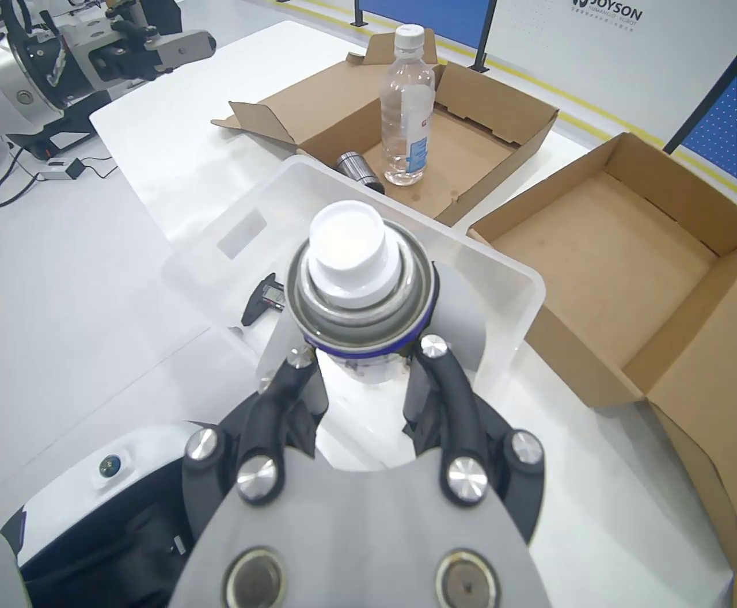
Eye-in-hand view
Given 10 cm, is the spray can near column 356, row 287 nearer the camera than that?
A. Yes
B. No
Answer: A
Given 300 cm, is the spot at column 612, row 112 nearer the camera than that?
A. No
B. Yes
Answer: B
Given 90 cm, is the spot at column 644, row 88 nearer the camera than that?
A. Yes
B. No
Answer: B
